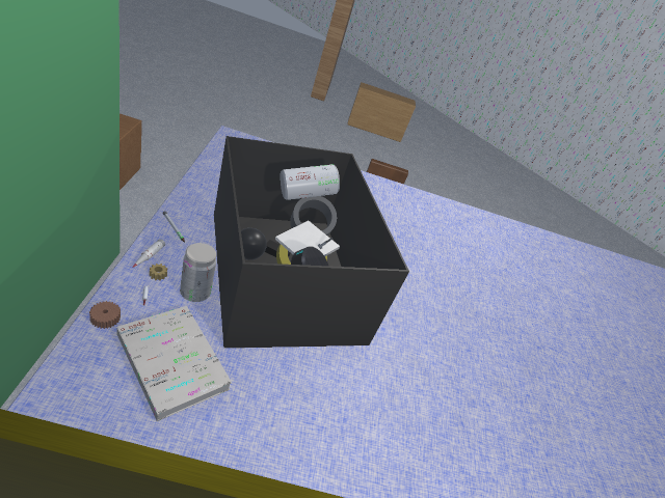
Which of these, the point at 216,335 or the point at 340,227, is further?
the point at 340,227

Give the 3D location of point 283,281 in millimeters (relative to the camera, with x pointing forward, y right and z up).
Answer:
(777, -83, -55)

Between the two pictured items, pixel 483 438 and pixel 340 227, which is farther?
pixel 340 227

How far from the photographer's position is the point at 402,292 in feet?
3.704

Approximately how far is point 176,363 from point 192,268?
0.578ft

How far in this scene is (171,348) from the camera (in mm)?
807

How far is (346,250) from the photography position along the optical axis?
3.626ft

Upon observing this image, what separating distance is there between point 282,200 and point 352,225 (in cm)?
20.2

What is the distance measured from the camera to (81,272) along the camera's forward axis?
159.8 cm

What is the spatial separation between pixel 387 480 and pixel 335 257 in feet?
1.754

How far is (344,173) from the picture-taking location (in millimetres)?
1145

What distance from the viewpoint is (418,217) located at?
4.626ft

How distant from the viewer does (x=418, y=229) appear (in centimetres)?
135.8

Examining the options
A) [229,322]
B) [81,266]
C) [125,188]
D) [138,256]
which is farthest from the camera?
[125,188]

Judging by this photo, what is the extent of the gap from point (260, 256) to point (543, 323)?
2.443 ft

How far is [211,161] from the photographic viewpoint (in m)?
1.317

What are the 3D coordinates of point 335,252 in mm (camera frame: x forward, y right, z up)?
(1164, 7, -9)
